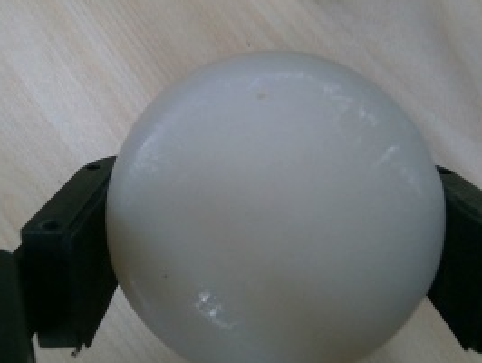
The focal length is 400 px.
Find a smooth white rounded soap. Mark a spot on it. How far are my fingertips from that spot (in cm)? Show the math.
Where the fingertips would meet: at (253, 173), depth ~ 11.2 cm
Smooth white rounded soap: at (274, 218), depth ~ 6.9 cm
Ahead = object depth - fingertip depth = 6.9 - 11.2 = -4.3 cm
Right of the fingertips ~ 0.0 cm
Down from the fingertips ~ 0.5 cm
Distance = sqrt(ahead**2 + right**2 + down**2) = sqrt((-4.3)**2 + 0.0**2 + 0.5**2) = 4.3 cm
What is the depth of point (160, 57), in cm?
15.5
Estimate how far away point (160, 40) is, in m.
0.155
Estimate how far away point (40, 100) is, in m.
0.159
